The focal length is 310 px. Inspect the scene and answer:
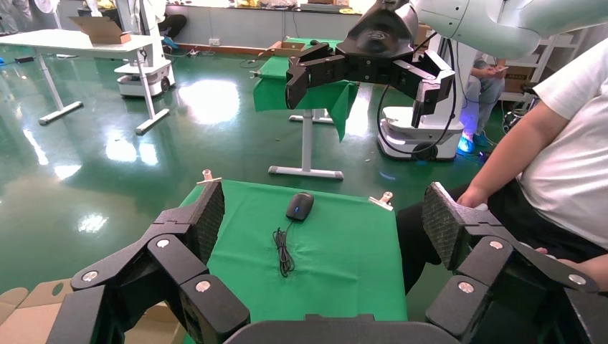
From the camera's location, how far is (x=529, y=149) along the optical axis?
2.175 feet

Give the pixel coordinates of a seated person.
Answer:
(563, 158)

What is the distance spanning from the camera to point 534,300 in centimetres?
9.7

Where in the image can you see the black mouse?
(300, 206)
